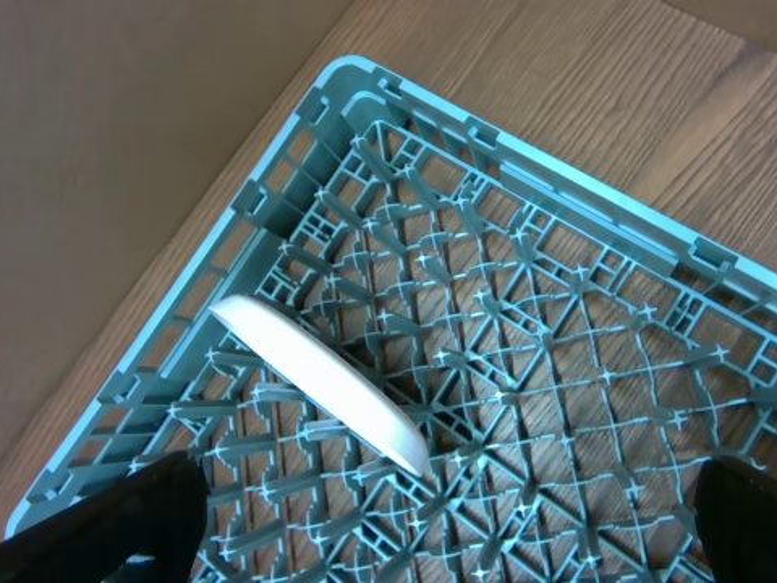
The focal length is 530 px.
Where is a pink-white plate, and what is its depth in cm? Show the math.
Pixel: (326, 389)
Opposite edges: (226, 298), (427, 460)
Apparent size = sqrt((427 - 226)^2 + (460 - 298)^2) = 258 px
True size ≈ 17.4 cm
Depth = focal length * true size / apparent size = 530 * 17.4 / 258 = 35.7 cm
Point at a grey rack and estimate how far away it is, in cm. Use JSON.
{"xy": [617, 373], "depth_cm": 43.2}
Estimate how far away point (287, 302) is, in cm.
50.6
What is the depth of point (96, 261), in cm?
51.0
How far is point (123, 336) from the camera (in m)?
0.555
